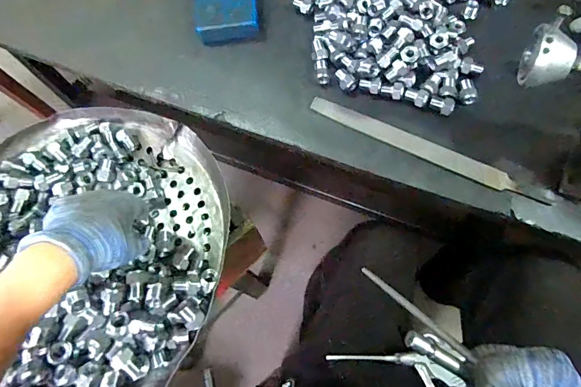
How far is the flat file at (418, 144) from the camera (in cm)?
47.5
